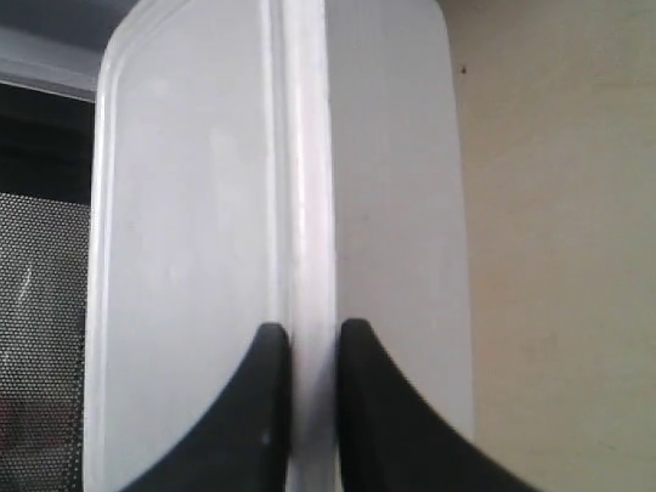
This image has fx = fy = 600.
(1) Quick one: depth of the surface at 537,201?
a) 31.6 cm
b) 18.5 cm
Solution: b
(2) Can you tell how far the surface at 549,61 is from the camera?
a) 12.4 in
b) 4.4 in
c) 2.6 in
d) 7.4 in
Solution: d
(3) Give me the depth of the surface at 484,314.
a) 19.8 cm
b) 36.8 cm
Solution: a
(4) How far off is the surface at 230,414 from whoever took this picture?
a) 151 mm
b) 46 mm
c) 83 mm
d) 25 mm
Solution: c
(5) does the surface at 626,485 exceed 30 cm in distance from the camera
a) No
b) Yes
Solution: a
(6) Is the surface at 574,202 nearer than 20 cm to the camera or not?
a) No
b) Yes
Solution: b
